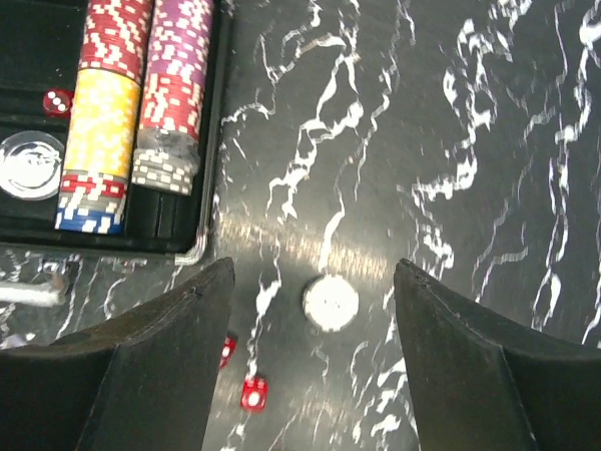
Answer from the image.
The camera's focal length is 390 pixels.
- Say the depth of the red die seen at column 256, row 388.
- 11.1 inches
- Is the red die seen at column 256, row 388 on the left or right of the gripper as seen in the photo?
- left
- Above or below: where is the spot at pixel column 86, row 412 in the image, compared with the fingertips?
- below
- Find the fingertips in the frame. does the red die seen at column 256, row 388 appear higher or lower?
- lower
